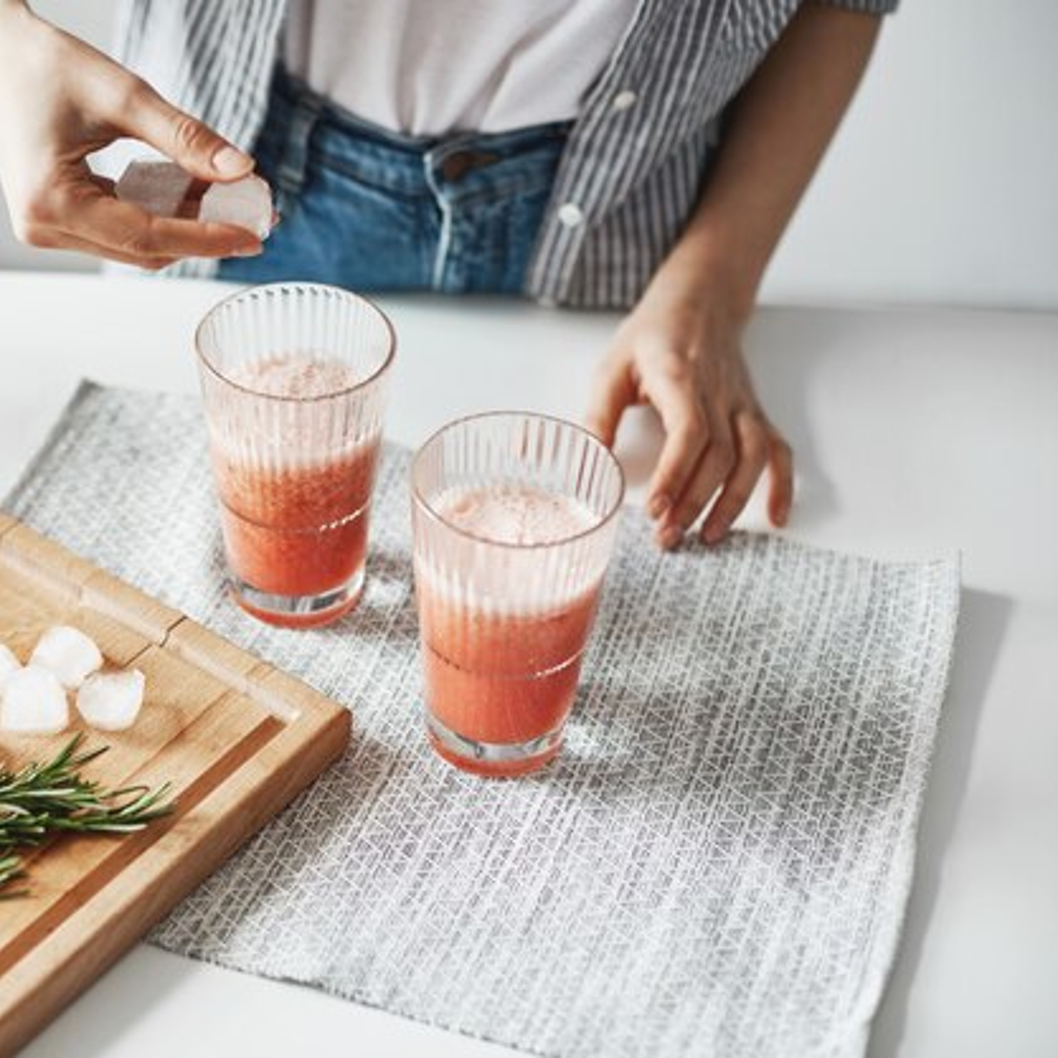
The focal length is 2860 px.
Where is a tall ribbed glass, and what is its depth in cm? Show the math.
Pixel: (508, 582)
Opposite edges: (490, 775), (523, 414)
Apparent span = √((523 − 490)² + (775 − 414)²) = 363 px
Real span ≈ 13.5 cm
Distance = focal length × real span / apparent span = 2860 × 13.5 / 363 = 106.4 cm
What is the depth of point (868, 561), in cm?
117.8
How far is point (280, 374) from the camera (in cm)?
111.8
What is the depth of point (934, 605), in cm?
115.2
